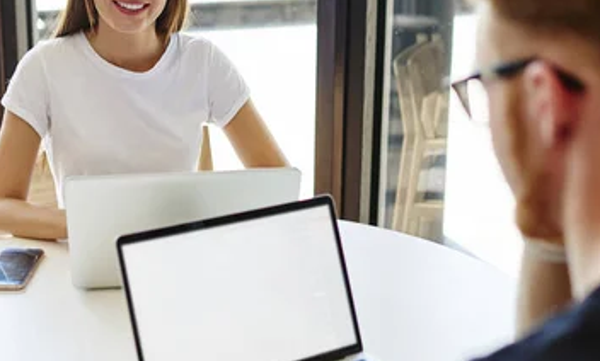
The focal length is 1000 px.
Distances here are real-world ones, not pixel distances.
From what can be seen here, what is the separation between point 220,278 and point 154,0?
919mm

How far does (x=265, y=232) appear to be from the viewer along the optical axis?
4.67 feet

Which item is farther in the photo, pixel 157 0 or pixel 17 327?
pixel 157 0

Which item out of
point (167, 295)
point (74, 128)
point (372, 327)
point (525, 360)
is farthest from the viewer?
point (74, 128)

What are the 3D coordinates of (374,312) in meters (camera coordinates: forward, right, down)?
(1.64, 0.12, 0.21)

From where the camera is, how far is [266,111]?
3.24 metres

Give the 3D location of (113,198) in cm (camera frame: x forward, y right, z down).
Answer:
(157, -29, 3)

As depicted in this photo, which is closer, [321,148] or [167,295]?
[167,295]

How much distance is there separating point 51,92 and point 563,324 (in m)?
1.54

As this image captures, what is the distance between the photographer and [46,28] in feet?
9.50

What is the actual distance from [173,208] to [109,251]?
0.14 meters

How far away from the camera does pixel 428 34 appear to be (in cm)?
288

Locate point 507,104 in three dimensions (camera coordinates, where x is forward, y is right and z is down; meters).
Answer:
(0.87, 0.18, -0.07)

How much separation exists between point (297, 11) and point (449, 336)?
1.62m

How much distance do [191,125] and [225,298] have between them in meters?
0.91

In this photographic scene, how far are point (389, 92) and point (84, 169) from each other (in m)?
1.11

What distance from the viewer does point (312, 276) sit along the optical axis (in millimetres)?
1447

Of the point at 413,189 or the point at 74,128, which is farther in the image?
the point at 413,189

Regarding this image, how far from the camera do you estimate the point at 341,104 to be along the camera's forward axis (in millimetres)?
2865

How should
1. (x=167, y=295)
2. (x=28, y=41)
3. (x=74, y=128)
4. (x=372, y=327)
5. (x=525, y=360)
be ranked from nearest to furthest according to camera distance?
(x=525, y=360) < (x=167, y=295) < (x=372, y=327) < (x=74, y=128) < (x=28, y=41)

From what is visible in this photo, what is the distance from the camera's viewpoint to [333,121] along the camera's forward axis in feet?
9.45

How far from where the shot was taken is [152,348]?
1.29m

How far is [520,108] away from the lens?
868 millimetres
